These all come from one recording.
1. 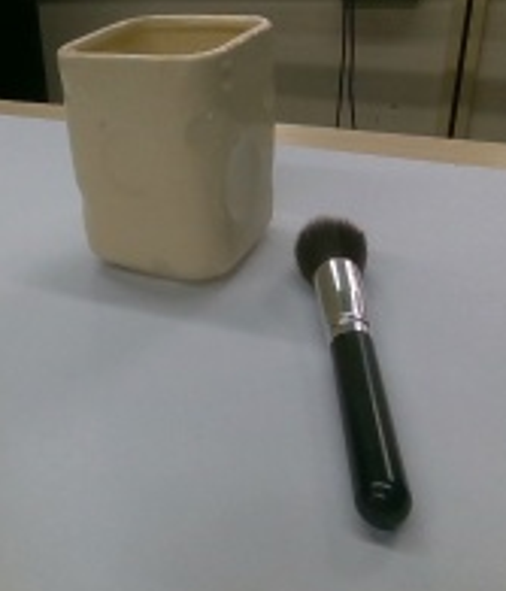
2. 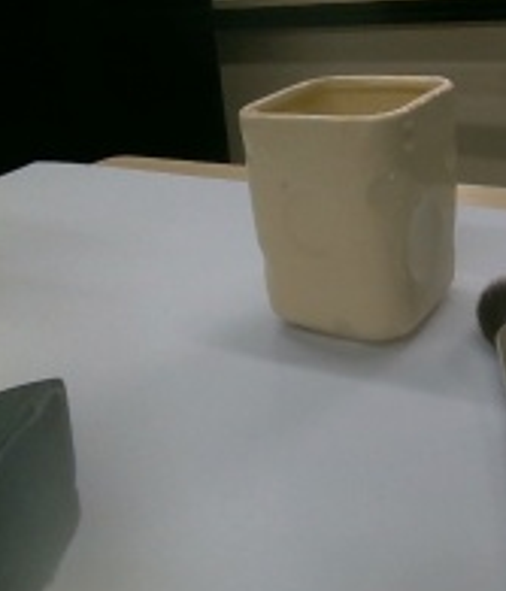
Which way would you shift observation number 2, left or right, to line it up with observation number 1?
left
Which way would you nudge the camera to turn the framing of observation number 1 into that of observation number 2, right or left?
left
